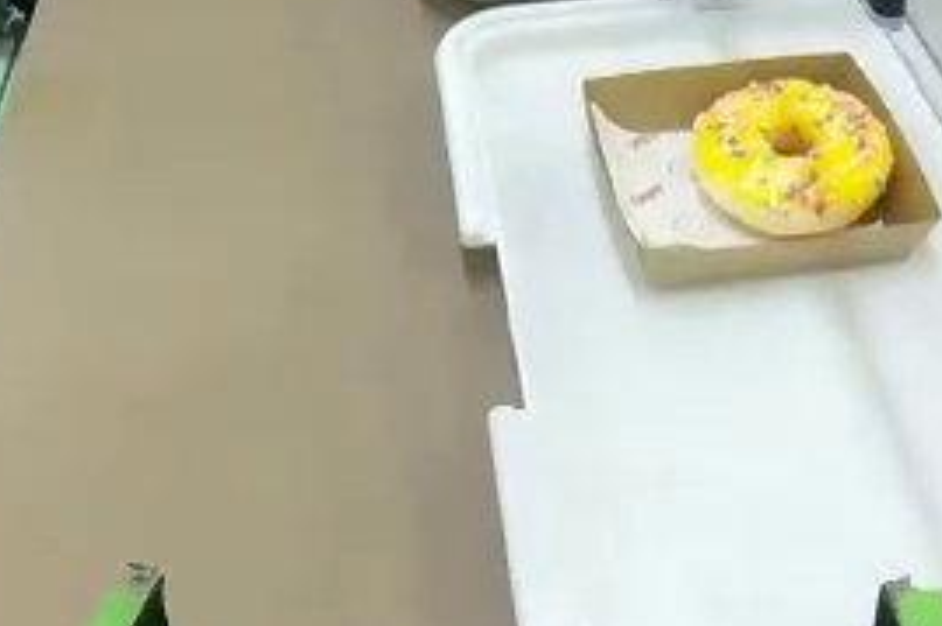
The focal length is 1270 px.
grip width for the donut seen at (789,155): 9 cm
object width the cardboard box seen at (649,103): 15 cm
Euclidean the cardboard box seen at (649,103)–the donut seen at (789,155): 8 cm
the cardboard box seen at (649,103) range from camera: 63 cm
